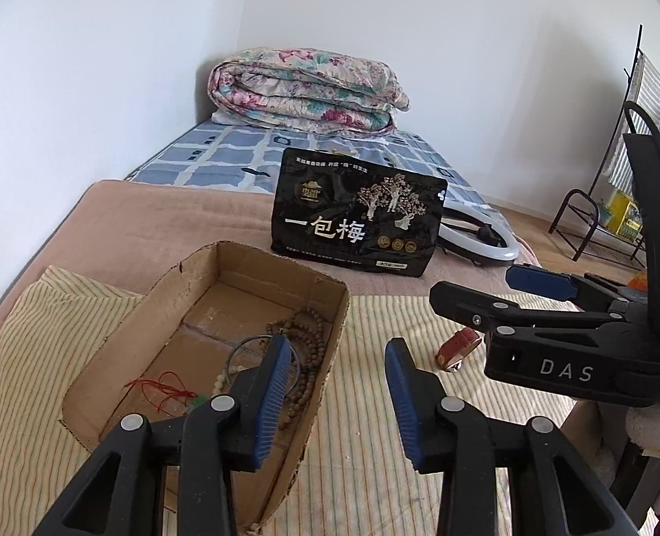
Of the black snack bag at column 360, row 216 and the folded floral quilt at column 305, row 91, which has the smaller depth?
the black snack bag
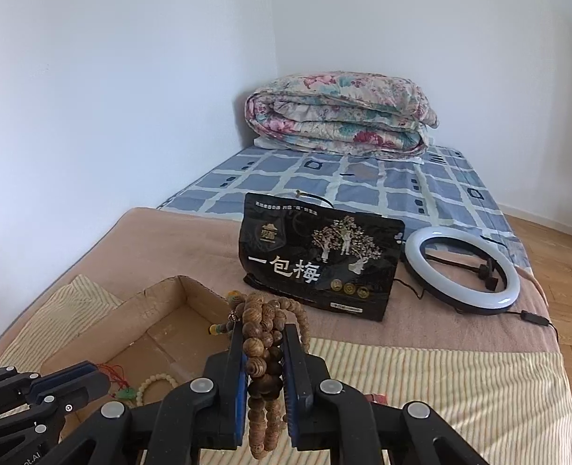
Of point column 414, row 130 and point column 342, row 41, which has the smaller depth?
point column 414, row 130
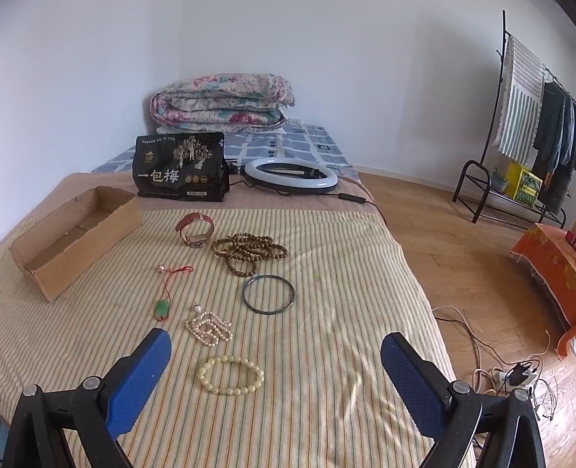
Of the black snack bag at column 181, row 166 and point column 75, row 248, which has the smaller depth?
point column 75, row 248
